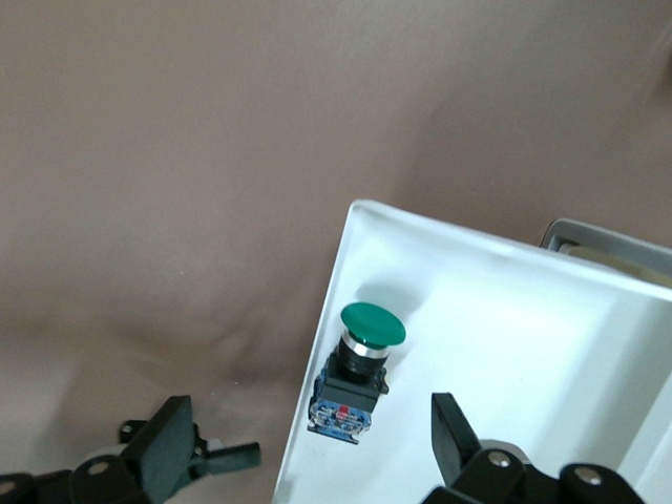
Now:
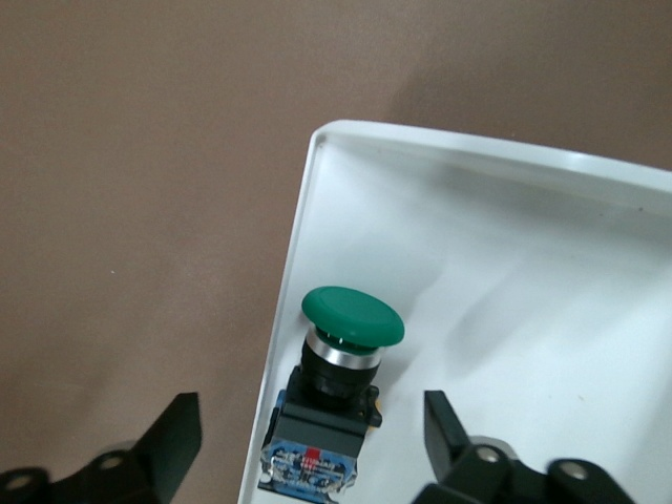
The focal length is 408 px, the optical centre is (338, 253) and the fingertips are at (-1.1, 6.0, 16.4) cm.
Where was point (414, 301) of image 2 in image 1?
[412, 309]
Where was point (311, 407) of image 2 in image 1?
[344, 380]
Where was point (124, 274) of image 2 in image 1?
[192, 276]
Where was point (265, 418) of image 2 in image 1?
[310, 384]
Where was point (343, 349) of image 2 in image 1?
[366, 345]
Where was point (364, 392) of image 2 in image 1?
[378, 371]
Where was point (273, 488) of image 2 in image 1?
[316, 430]
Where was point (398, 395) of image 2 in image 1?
[399, 373]
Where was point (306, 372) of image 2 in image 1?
[341, 358]
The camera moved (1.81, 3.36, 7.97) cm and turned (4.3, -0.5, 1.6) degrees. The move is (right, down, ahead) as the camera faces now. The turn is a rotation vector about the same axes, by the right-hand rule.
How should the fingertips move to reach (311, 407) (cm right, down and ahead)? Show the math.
Same point in image 1: (344, 380)
Lens distortion: small
Without the rotation = (344, 380) rotated by (-4.3, 0.5, -1.6) degrees = (352, 414)
Disparity in x = 352 − 311 = 41 px
Pixels from centre = 352 − 338 = 14 px
Depth = (focal length × move right − pixels from centre × move ahead) ÷ disparity = (408 × 1.81 − 14 × 7.97) ÷ 41 = (738.48 − 111.58) ÷ 41 = 626.9 ÷ 41 = 15.3 cm
Right of the camera = (x − centre x) × depth ÷ focal length = (311 − 338) × 15.3 ÷ 408 = -1.0 cm
Down from the camera = (y − centre y) × depth ÷ focal length = (407 − 253) × 15.3 ÷ 408 = 5.8 cm
Offset = (right, down, depth) − fingertips = (-1.0, 5.8, 15.3) − (-1.1, 6.0, 16.4) = (0.1, -0.2, -1.1) cm
Is that point where the fingertips would close? yes
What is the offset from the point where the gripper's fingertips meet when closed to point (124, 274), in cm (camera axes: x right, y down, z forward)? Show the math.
Same point in image 1: (192, 276)
Lens distortion: small
Without the rotation = (192, 276) rotated by (-4.3, 0.5, -1.6) degrees = (196, 311)
Disparity in x = 196 − 124 = 72 px
Pixels from centre = 196 − 338 = -142 px
Depth = (focal length × move right − pixels from centre × move ahead) ÷ disparity = (408 × 1.81 − (-142) × 7.97) ÷ 72 = (738.48 − (-1131.74)) ÷ 72 = 1870.22 ÷ 72 = 26.0 cm
Right of the camera ≈ -13.8 cm
Down from the camera ≈ 1.3 cm
Offset = (right, down, depth) − fingertips = (-13.8, 1.3, 26.0) − (-1.1, 6.0, 16.4) = (-12.7, -4.7, 9.6) cm
Is that point where the fingertips would close? no
